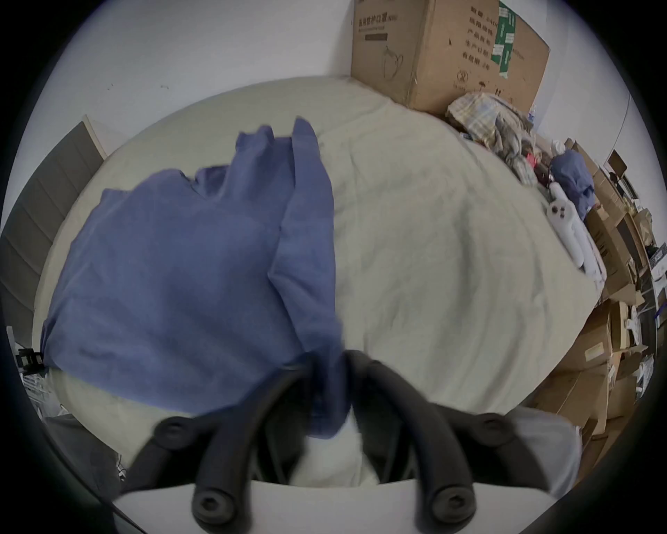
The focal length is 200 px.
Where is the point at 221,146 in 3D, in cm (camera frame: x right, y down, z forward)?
(-18.9, -20.5, 25.8)

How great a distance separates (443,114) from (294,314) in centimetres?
62.9

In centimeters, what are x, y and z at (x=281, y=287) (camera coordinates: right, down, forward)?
(-4.0, 1.5, 14.9)

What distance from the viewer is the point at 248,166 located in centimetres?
20.0

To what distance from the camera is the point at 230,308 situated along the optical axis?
0.145 m

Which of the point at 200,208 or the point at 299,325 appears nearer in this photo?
the point at 299,325

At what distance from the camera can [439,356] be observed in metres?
0.125

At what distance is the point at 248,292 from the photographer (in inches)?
5.96

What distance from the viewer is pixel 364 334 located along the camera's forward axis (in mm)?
134

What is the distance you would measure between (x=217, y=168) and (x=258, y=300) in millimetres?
198

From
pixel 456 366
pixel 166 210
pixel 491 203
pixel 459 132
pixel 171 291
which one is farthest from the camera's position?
pixel 459 132

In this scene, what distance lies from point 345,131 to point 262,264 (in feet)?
0.841

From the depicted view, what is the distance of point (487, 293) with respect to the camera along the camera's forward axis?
0.149 m

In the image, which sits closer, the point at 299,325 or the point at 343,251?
the point at 299,325

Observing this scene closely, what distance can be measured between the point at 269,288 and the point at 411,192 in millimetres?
181

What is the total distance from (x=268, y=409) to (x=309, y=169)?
0.739ft

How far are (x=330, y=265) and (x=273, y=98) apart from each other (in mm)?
544

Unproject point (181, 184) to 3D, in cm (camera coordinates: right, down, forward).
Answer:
(-20.9, -11.5, 20.4)

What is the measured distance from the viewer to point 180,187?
201 mm

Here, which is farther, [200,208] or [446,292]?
[200,208]

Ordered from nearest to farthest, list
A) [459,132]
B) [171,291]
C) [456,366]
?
[456,366] < [171,291] < [459,132]

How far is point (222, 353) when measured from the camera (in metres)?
0.130

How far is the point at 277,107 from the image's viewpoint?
1.145 feet
